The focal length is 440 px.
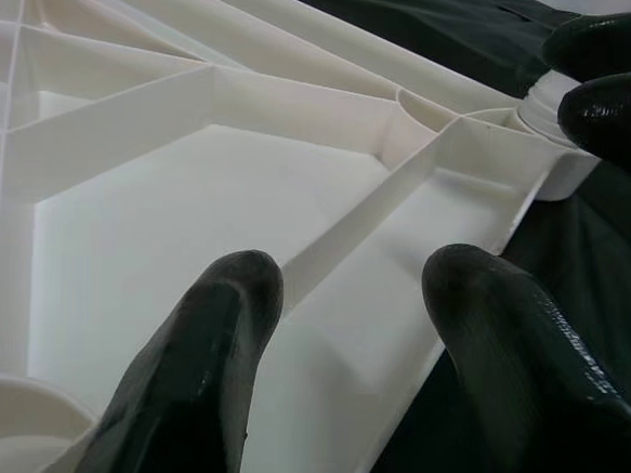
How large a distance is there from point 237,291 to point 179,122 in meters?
0.163

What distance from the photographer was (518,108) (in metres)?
0.245

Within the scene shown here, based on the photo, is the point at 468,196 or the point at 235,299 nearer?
the point at 235,299

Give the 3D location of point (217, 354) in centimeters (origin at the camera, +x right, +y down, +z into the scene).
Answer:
(-1.4, 1.7, 6.2)

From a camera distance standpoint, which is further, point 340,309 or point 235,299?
point 340,309

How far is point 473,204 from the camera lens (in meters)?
0.228

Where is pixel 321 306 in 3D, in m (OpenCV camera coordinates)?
(0.002, 0.025, 0.157)

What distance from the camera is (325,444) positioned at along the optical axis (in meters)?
0.115

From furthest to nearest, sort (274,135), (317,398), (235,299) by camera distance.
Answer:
(274,135) > (317,398) > (235,299)

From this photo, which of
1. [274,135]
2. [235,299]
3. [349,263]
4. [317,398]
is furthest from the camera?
[274,135]

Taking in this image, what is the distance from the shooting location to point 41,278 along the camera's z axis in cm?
14.1

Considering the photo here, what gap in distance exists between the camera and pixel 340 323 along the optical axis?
153 millimetres

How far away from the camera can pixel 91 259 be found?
0.502ft

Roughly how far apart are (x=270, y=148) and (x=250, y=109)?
2.4cm

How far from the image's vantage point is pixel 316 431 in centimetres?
11.9

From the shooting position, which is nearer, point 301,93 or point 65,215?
point 65,215

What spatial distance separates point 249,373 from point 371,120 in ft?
0.615

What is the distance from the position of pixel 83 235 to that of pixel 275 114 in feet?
0.386

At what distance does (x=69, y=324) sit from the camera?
131mm

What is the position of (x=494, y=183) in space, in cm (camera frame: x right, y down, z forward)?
(9.7, -2.9, 24.0)

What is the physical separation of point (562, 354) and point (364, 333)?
3.70 inches

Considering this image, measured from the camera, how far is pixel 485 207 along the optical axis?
0.228 meters

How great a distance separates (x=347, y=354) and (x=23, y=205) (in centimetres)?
12.7
